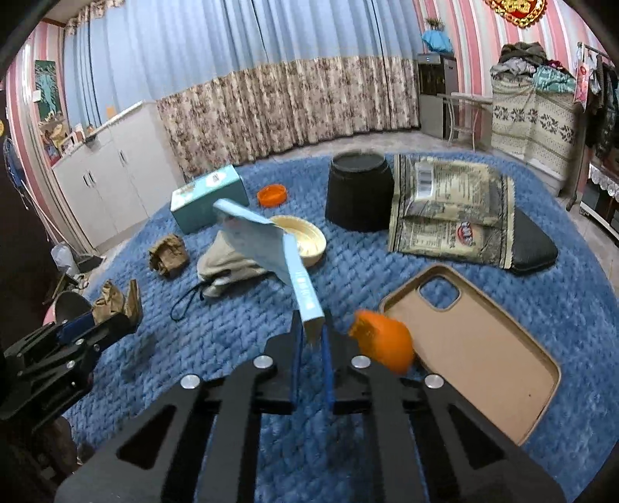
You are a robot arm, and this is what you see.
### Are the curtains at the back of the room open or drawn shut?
Drawn shut

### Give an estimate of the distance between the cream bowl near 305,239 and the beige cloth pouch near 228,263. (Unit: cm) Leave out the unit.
7.2

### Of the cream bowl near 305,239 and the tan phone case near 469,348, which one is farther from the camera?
cream bowl

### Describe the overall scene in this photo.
A gripper reaches over a surface with a textured cover, where assorted small items are scattered, including a box, a dark container and some printed packaging. Behind it is a lived-in room with striped walls, long curtains, low cabinets and a pile of clothes.

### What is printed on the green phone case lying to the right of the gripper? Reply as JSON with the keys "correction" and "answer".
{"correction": "The phone case to the right of the gripper is tan, not green.", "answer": "No printing is visible on it."}

